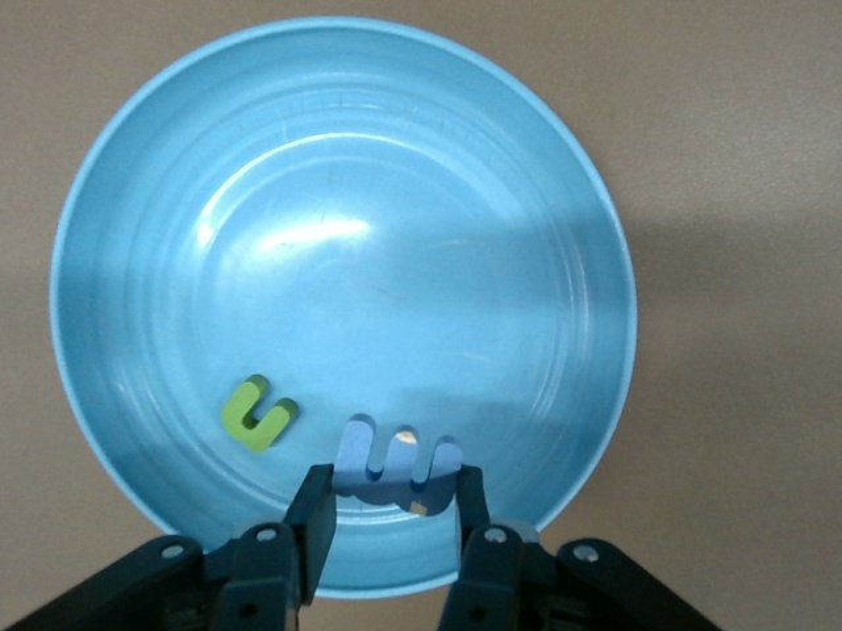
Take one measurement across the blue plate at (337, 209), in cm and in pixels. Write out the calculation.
Real span: about 19.4 cm
Edge pixels: (51, 296), (629, 259)
Span in the image = sqrt((629 - 51)^2 + (296 - 259)^2) = 579 px
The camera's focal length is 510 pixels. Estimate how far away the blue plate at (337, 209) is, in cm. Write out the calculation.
Depth = focal length * real span / span in the image = 510 * 19.4 / 579 = 17.1 cm
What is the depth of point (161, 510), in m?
0.19
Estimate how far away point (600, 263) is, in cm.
17.0
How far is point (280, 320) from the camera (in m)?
0.20
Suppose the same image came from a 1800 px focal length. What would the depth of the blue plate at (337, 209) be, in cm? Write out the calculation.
Depth = focal length * real span / span in the image = 1800 * 19.4 / 579 = 60.3 cm
